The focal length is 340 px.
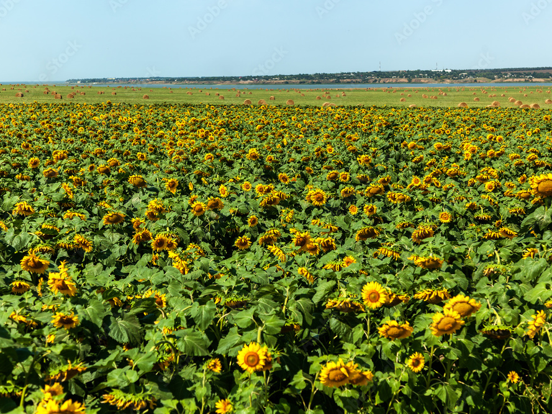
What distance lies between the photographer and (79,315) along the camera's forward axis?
7.96ft

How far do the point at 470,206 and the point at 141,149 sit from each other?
8257 millimetres

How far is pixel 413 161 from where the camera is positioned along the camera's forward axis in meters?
8.83

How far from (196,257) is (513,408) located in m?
3.21

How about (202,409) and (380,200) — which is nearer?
(202,409)

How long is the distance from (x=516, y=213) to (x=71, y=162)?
8635 millimetres

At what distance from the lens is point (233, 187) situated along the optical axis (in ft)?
21.0

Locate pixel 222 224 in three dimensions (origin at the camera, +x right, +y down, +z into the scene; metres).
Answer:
(-0.80, 0.26, 5.19)

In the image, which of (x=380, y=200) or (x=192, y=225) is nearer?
(x=192, y=225)

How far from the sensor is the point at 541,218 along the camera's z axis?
438cm

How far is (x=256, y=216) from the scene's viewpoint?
5200 mm

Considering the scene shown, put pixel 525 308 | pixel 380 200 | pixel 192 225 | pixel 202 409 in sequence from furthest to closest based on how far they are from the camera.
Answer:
pixel 380 200, pixel 192 225, pixel 525 308, pixel 202 409

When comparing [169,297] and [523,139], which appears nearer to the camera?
[169,297]

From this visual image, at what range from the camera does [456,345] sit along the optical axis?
249 centimetres

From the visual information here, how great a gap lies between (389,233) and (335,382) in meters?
2.96

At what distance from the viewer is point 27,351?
202cm

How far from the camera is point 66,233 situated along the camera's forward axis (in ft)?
13.9

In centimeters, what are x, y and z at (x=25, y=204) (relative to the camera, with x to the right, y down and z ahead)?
(-339, -3, 476)

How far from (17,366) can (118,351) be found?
54 centimetres

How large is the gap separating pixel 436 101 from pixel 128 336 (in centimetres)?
4049

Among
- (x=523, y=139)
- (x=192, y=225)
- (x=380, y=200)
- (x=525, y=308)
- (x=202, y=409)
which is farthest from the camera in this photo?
(x=523, y=139)

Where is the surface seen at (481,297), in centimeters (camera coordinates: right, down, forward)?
(188, 83, 307)

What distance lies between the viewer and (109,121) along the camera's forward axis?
1457 cm
